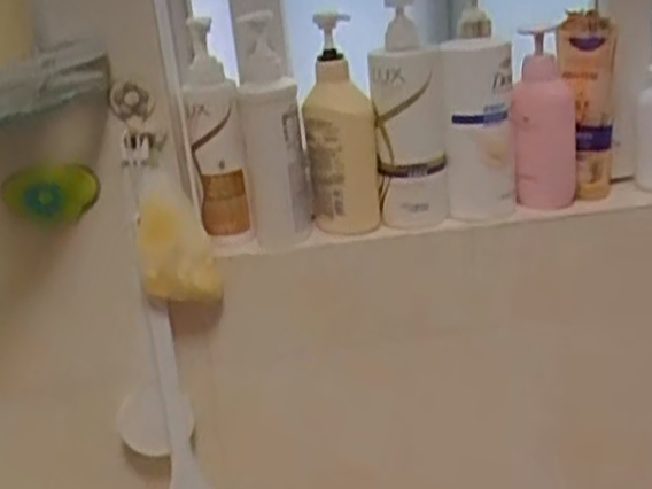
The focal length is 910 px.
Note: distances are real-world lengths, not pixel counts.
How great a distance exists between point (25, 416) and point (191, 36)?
0.431m

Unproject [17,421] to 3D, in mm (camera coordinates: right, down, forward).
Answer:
(-325, 187, 961)

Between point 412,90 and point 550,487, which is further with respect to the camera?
point 550,487

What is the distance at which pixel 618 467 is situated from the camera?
1.302m

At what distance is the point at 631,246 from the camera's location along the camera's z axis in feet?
3.329

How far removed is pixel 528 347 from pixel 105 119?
580mm

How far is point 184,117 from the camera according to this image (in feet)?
2.915

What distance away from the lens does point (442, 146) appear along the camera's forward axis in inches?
34.54

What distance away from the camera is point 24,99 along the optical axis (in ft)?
2.511

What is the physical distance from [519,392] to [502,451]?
0.378ft

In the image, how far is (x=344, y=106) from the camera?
0.839 m

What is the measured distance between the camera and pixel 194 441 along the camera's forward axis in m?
1.007

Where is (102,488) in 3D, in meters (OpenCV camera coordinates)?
(-0.244, 0.267, 0.996)

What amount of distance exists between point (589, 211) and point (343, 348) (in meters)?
0.311

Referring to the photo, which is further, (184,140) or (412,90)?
(184,140)

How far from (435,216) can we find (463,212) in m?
0.028

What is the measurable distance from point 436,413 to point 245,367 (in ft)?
0.896

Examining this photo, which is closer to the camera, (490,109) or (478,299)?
(490,109)

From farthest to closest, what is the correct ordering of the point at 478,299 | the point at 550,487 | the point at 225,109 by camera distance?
the point at 550,487 → the point at 478,299 → the point at 225,109

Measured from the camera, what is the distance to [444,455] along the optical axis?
3.950 ft

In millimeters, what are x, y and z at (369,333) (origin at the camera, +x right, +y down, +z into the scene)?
(49, 100, 1021)

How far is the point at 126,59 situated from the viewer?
82.0cm

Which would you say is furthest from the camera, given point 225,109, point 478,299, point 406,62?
point 478,299
